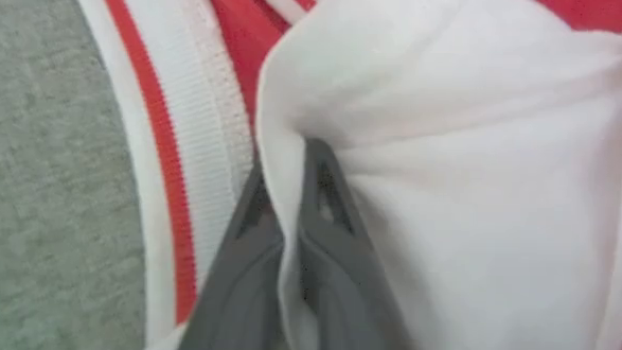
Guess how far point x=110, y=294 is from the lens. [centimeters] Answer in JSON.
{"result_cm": 8.7}
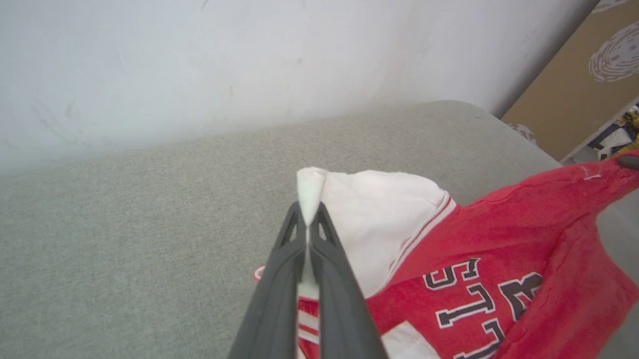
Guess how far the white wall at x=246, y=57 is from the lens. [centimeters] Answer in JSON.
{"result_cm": 39.5}
